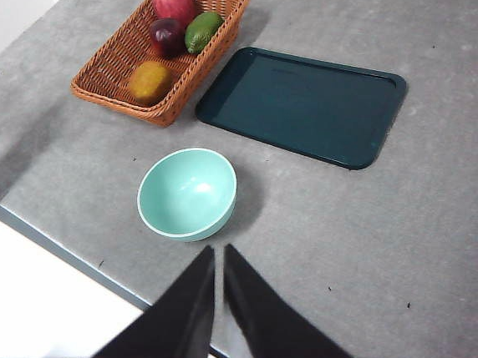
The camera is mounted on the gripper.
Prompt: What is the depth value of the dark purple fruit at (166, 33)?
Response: 60 cm

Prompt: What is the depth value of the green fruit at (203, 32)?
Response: 59 cm

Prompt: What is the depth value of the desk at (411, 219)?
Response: 41 cm

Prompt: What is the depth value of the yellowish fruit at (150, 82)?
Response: 56 cm

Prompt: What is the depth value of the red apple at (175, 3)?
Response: 63 cm

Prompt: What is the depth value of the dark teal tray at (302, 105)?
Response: 53 cm

